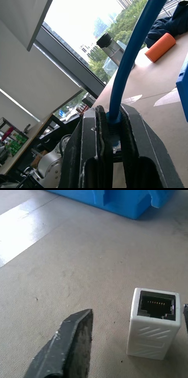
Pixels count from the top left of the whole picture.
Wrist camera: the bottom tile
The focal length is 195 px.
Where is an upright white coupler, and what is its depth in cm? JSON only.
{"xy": [154, 322], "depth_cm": 7.8}
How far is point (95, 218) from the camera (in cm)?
18.7
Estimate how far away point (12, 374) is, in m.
0.096
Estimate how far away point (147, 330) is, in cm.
8.3
